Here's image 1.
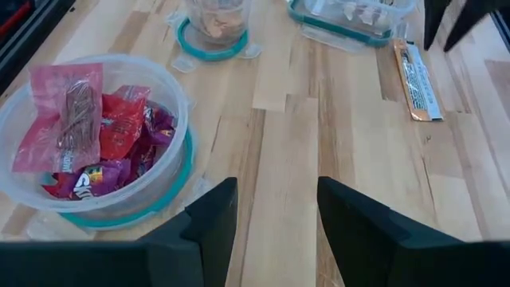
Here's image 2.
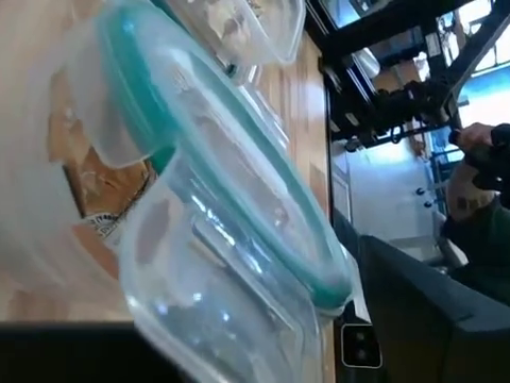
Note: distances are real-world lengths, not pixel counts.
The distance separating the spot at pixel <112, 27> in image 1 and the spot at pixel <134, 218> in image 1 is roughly 31 centimeters.
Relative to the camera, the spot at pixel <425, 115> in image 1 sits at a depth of 35 centimeters.
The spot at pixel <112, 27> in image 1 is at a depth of 40 centimeters.
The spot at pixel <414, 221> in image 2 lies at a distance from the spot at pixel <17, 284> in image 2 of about 277 centimeters.
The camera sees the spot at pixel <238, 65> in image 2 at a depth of 31 centimeters.
